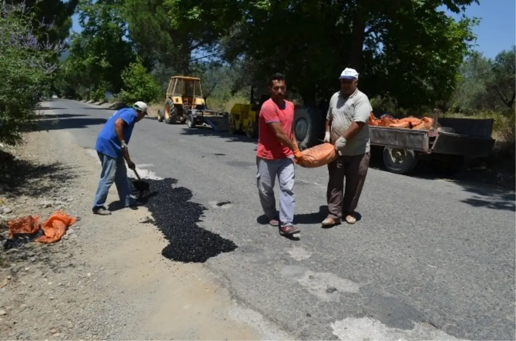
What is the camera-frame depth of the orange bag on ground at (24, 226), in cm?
544.5
